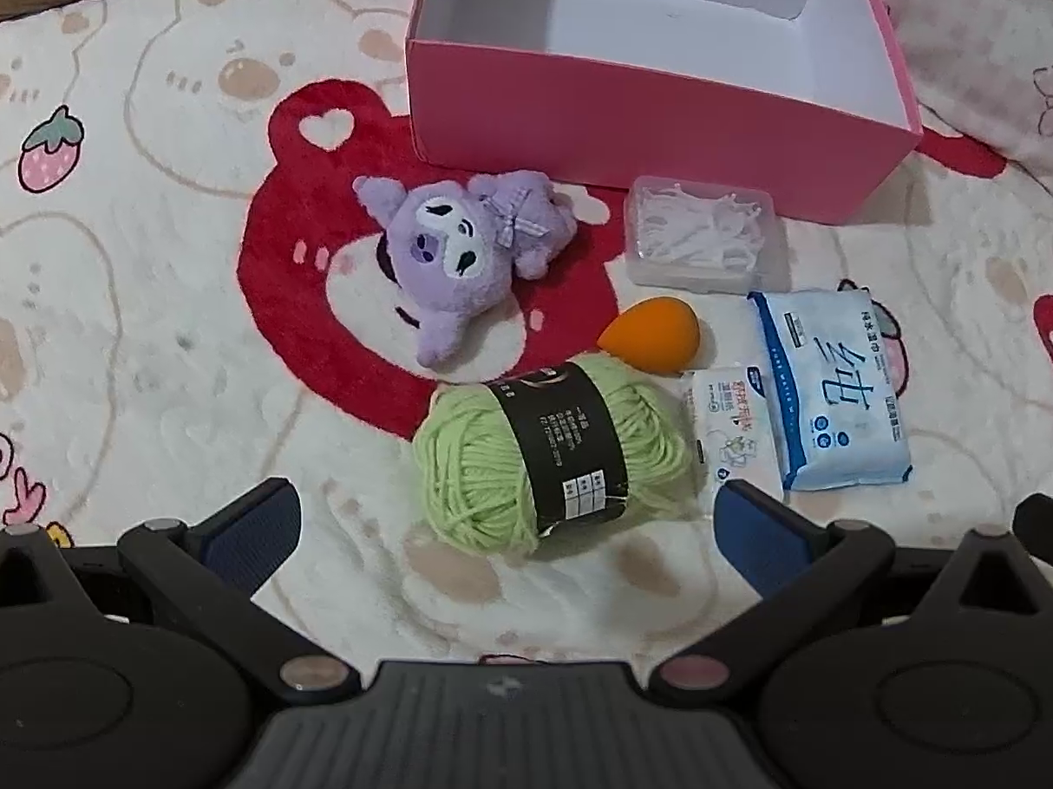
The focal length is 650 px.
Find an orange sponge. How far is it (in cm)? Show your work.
Position in the image: (650, 338)
Endpoints: (618, 314), (698, 354)
Apparent span = √((698 − 618)² + (354 − 314)²) = 89 px
Physical span ≈ 4.8 cm
Distance = focal length × physical span / apparent span = 650 × 4.8 / 89 = 35.1 cm
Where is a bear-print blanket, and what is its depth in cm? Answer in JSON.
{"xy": [57, 318], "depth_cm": 33.2}
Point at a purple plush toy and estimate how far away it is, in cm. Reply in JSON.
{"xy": [461, 247], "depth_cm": 33.4}
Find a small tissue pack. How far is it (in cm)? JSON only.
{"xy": [729, 433], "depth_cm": 32.2}
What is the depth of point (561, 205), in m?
0.363
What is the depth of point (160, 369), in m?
0.325
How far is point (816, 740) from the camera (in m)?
0.046
